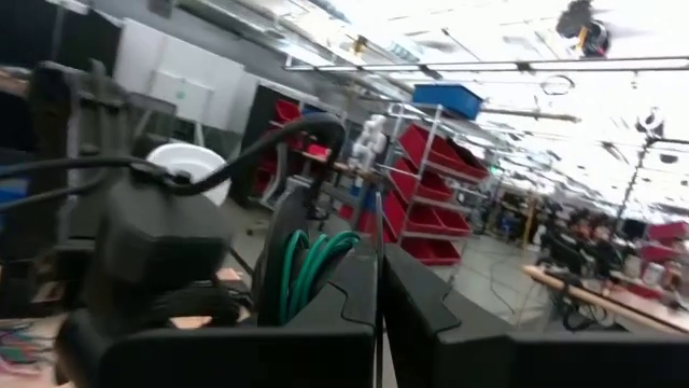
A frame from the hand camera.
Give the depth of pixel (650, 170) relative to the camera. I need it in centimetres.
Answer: ~450.8 cm
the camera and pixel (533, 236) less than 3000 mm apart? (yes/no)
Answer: no
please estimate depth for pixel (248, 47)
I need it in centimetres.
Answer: ~523.3 cm
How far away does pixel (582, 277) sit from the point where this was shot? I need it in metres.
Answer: ~2.163 m
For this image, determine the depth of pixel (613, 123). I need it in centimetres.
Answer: ~458.6 cm
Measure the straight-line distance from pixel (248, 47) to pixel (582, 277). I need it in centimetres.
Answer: ~507.7 cm
